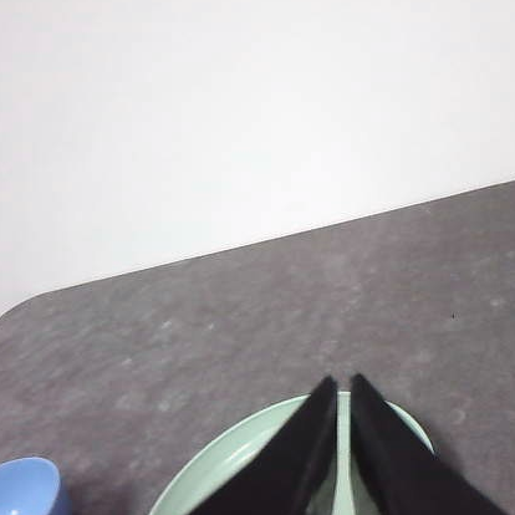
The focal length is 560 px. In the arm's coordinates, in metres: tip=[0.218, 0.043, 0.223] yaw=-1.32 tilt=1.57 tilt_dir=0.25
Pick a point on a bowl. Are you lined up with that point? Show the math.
Bowl: at (14, 506)
Where the gripper would land if lowered straight down: below the picture
Gap right in the picture ≈ -0.335 m
Gap up in the picture ≈ 0.236 m
Picture right, in the arm's axes = (cos(yaw), sin(yaw)) = (cos(-1.32), sin(-1.32)) = (0.248, -0.969)
Picture up, in the arm's axes = (-sin(yaw), cos(yaw)) = (0.969, 0.248)
Move = gap right · picture right + gap up · picture up = -0.335 · (0.248, -0.969) + 0.236 · (0.969, 0.248) = (0.146, 0.383) m
New position = tip + move = (0.218, 0.043) + (0.146, 0.383) = (0.364, 0.426) m
Distance to move = √(0.146² + 0.383²) = 0.410 m
Lined up (within 0.02 m)? 0.410 ≥ 0.02, so no
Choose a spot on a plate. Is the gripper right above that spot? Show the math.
Plate: at (238, 444)
Where the gripper would land if lowered straight down: below the picture
Gap right in the picture ≈ -0.149 m
Gap up in the picture ≈ 0.240 m
Picture right, in the arm's axes = (cos(yaw), sin(yaw)) = (cos(-1.32), sin(-1.32)) = (0.248, -0.969)
Picture up, in the arm's axes = (-sin(yaw), cos(yaw)) = (0.969, 0.248)
Move = gap right · picture right + gap up · picture up = -0.149 · (0.248, -0.969) + 0.240 · (0.969, 0.248) = (0.196, 0.204) m
New position = tip + move = (0.218, 0.043) + (0.196, 0.204) = (0.414, 0.247) m
Distance to move = √(0.196² + 0.204²) = 0.283 m
Lined up (within 0.02 m)? 0.283 ≥ 0.02, so no
